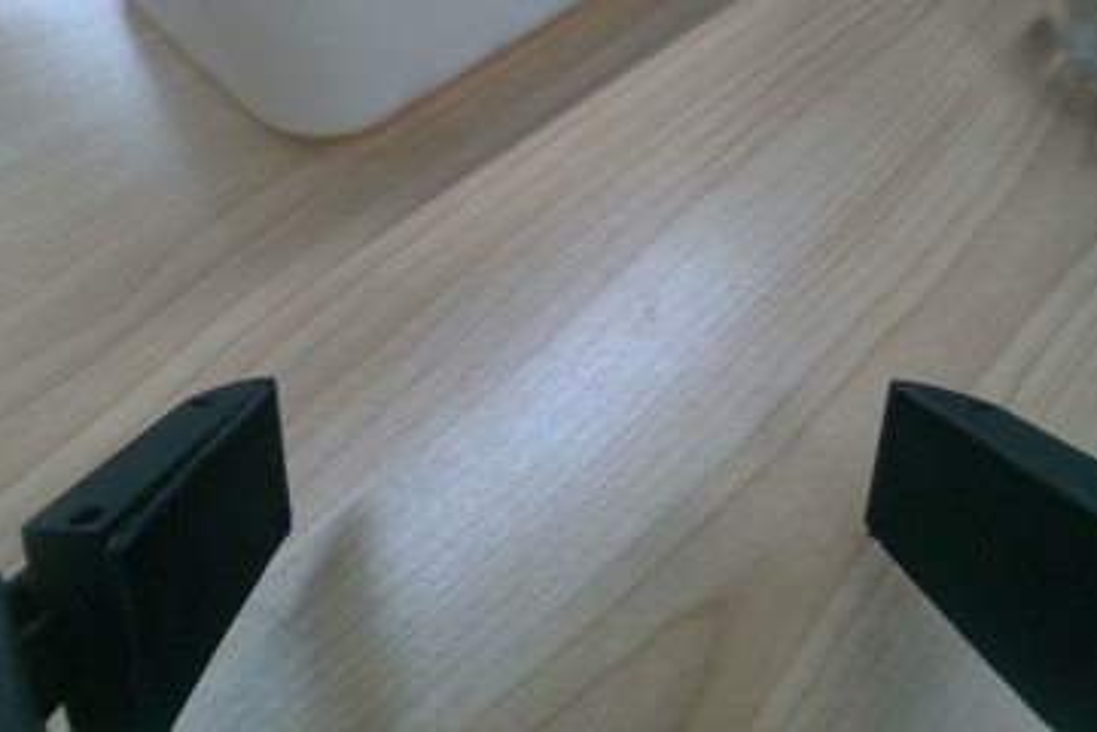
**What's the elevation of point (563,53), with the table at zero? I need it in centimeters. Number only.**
0.0

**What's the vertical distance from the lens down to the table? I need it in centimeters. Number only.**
11.4

